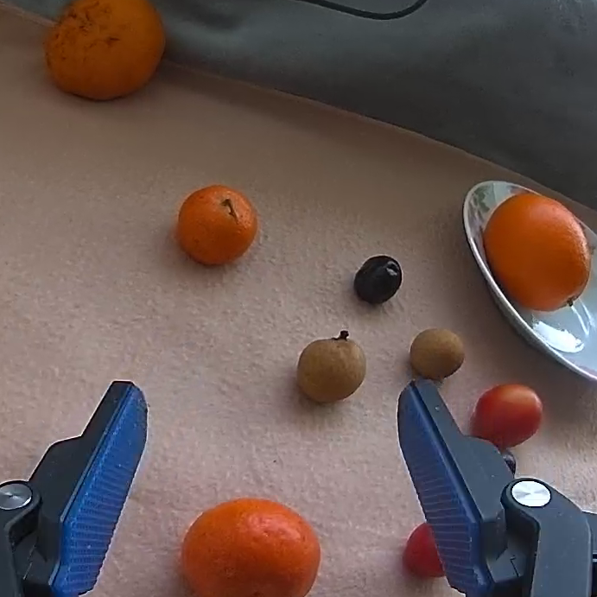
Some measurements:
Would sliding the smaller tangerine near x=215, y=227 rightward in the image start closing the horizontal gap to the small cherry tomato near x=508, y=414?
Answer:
yes
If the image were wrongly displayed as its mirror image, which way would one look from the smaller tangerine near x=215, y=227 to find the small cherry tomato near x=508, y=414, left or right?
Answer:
left
